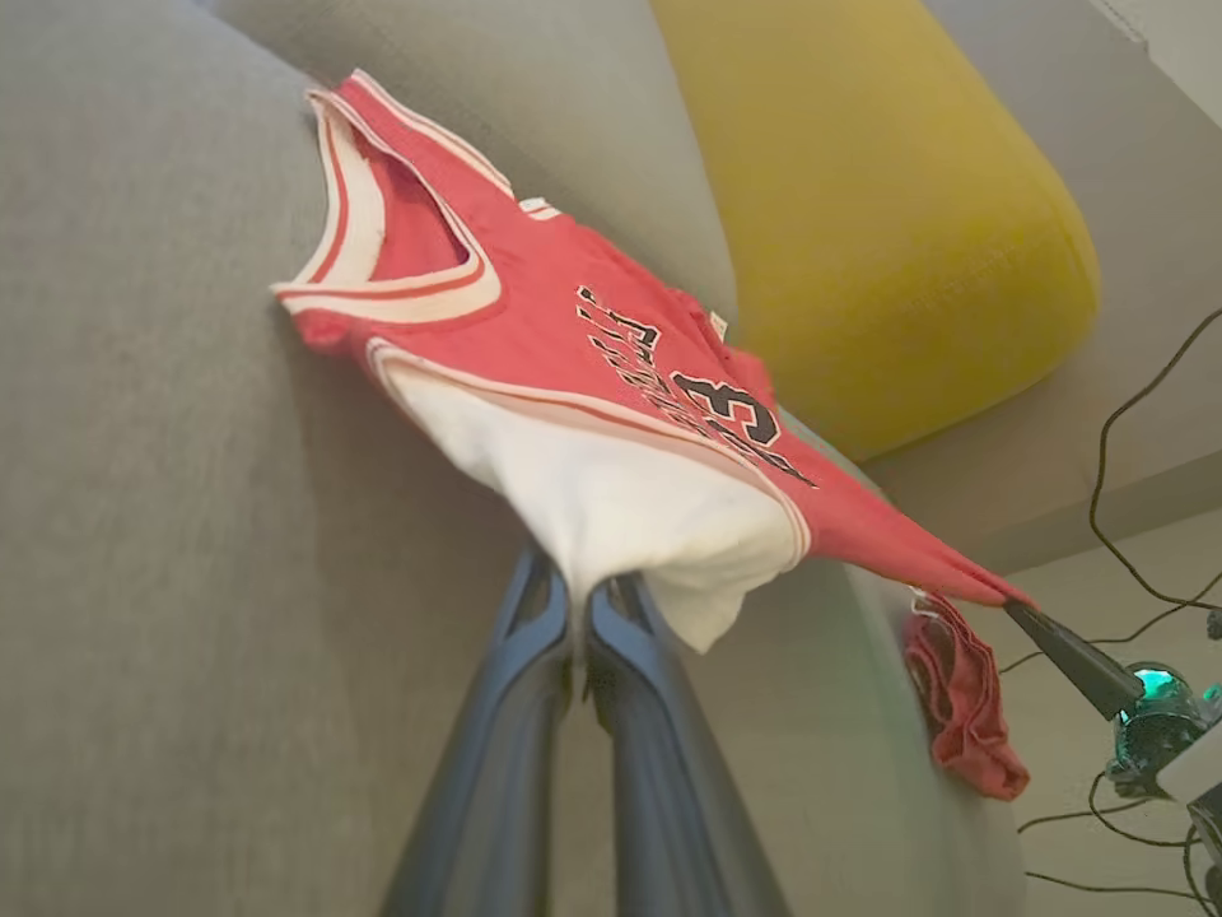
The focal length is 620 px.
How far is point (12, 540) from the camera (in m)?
0.133
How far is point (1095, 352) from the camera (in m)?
0.777
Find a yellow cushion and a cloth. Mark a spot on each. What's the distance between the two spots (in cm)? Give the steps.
Yellow cushion: at (912, 250), depth ≈ 68.3 cm
Cloth: at (946, 651), depth ≈ 48.8 cm
Offset in the image plane ≈ 40.1 cm
Depth offset = 68.3 − 48.8 = 19.5 cm
Distance = √(offset in the image plane² + depth offset²) = √(40.1² + 19.5²) = 44.6 cm
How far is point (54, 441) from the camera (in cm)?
14.6
